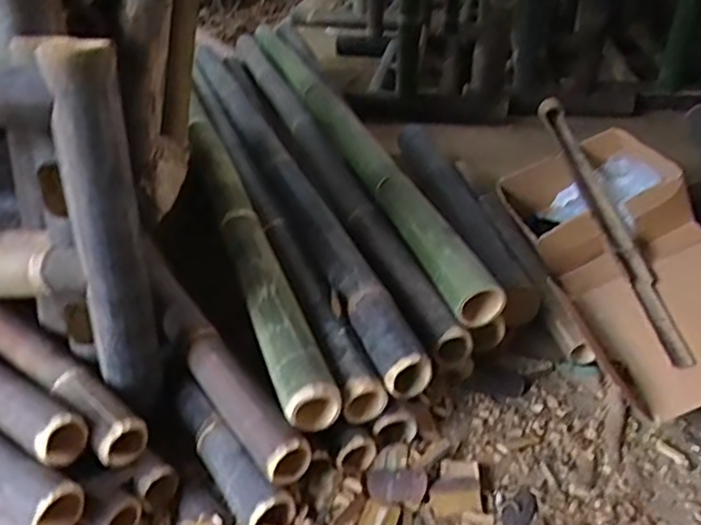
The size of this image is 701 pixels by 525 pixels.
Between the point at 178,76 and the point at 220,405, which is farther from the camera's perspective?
the point at 178,76

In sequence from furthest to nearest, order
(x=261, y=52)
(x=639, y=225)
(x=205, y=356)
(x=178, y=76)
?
(x=261, y=52) > (x=178, y=76) > (x=639, y=225) > (x=205, y=356)

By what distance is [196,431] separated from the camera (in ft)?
2.652

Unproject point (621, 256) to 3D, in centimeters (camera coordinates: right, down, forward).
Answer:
(43.3, -1.0, 99.7)

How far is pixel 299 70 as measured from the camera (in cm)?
162.6

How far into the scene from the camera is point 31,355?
2.739 feet

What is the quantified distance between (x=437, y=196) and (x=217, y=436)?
0.684 m

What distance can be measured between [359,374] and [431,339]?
5.20 inches

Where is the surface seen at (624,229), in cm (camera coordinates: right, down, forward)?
(45.4, -5.4, 103.4)

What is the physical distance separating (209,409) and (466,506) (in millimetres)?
342

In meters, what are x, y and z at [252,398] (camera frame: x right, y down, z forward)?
(-0.120, 0.167, 0.769)

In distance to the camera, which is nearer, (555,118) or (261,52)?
(555,118)

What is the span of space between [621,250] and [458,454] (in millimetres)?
452

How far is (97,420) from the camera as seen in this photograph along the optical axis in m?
0.727

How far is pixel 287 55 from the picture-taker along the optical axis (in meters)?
1.758

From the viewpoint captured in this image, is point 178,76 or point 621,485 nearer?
point 621,485

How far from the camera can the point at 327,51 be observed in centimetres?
214.0

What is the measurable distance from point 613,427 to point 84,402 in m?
0.686

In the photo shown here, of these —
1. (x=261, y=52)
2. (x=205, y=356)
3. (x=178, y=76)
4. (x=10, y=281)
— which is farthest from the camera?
(x=261, y=52)

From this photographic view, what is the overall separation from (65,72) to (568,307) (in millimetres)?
758

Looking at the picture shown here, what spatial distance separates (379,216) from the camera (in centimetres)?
108.1

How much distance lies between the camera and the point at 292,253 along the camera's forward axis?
1.030 metres

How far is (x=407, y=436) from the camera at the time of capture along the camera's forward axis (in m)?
0.812
